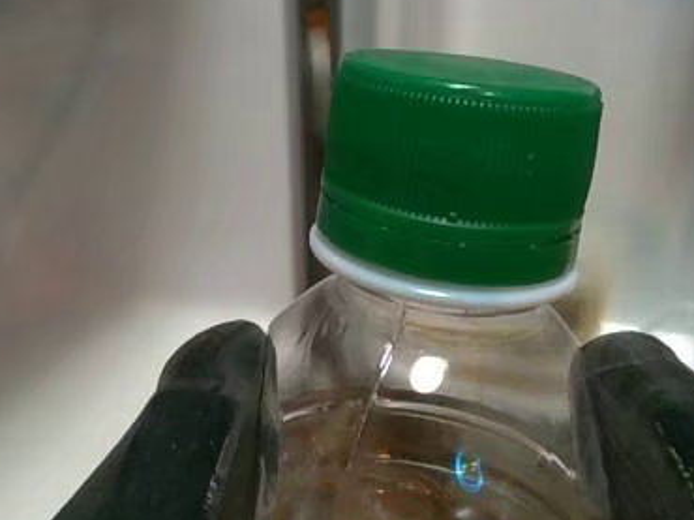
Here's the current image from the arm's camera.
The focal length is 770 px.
<question>Tell me the distance from the viewpoint to the point at (663, 17).</question>
<answer>31.7 cm</answer>
<question>From where this photo was taken, how far away is the point at (254, 53)?</question>
<answer>37.5 cm</answer>
<question>How far into the scene is the point at (263, 124), counting from the camera?</question>
<answer>38.9 cm</answer>
<question>Determine whether the point at (556, 100) is located at a distance greater than 20 cm from the camera. Write 1 for yes and 0 for no.</question>
<answer>0</answer>
<question>How far does the camera sit from the point at (186, 128)?</question>
<answer>40.0 cm</answer>
